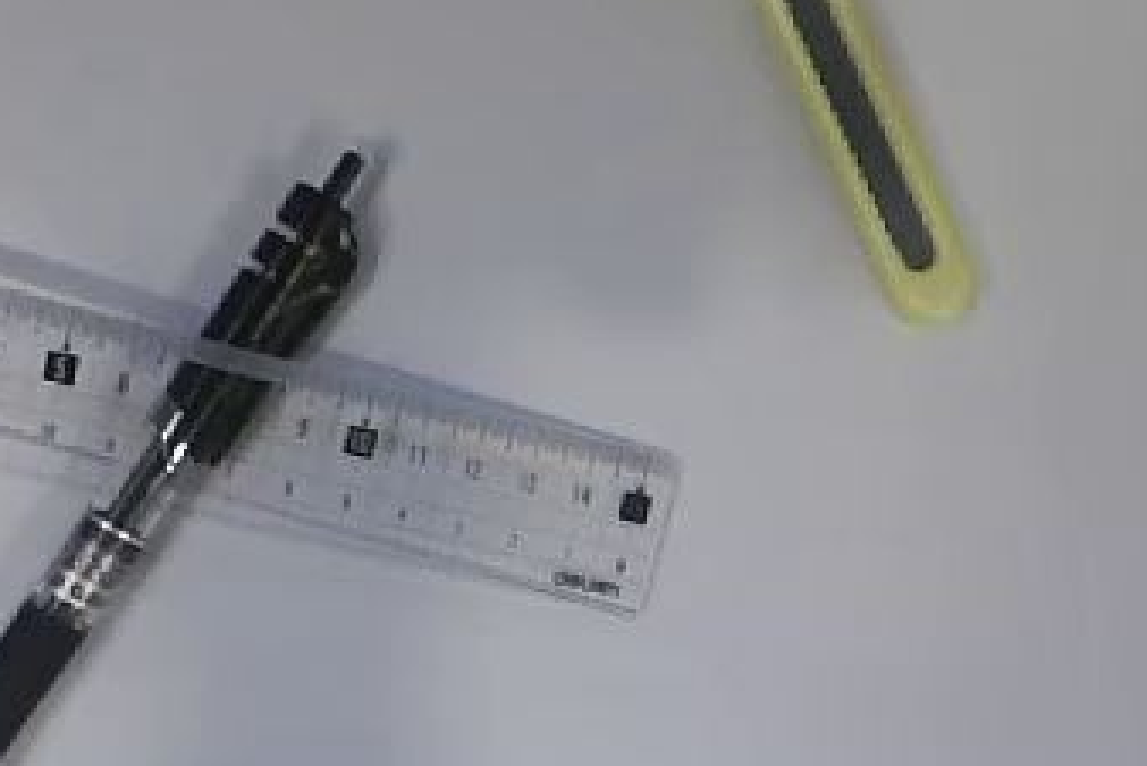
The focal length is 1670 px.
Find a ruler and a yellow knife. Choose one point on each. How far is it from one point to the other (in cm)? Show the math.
Ruler: at (178, 400), depth: about 28.1 cm
Yellow knife: at (838, 80), depth: about 28.6 cm
Difference across the image: about 12.4 cm
Depth difference = 28.6 - 28.1 = 0.5 cm
Distance = sqrt(difference across the image^2 + depth difference^2) = sqrt(12.4^2 + 0.5^2) = 12.4 cm
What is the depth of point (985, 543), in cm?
30.2
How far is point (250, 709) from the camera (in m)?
0.297
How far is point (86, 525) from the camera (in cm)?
28.4
